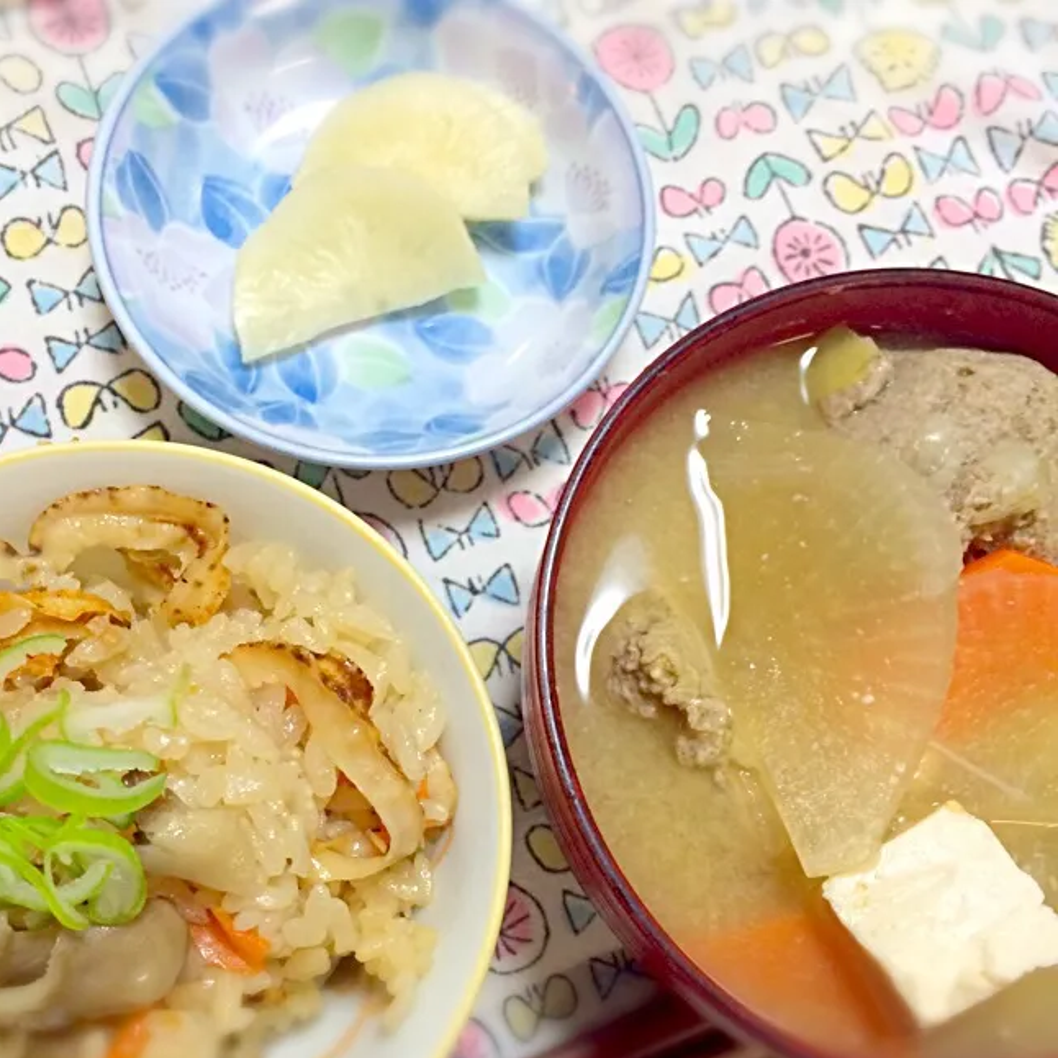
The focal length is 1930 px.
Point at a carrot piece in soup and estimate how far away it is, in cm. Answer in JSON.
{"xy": [804, 978], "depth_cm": 32.0}
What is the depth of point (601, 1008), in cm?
34.3
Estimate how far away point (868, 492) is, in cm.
33.2
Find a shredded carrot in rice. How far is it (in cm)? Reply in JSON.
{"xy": [125, 1053], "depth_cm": 29.4}
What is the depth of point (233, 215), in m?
0.388
